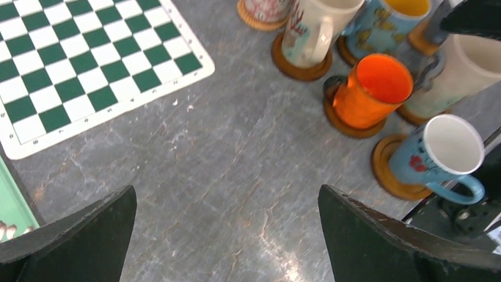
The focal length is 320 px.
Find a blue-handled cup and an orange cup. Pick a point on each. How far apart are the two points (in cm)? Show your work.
Blue-handled cup: at (436, 138), depth ~ 44.4 cm
Orange cup: at (364, 106), depth ~ 45.6 cm
Gap in the image plane ~ 10.7 cm
Depth gap = 45.6 - 44.4 = 1.2 cm
Total distance = sqrt(gap in the image plane**2 + depth gap**2) = sqrt(10.7**2 + 1.2**2) = 10.8 cm
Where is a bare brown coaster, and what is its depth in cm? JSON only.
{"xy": [408, 192], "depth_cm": 48.3}
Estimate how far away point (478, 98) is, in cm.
58.2
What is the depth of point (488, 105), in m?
0.579
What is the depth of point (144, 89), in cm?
50.1
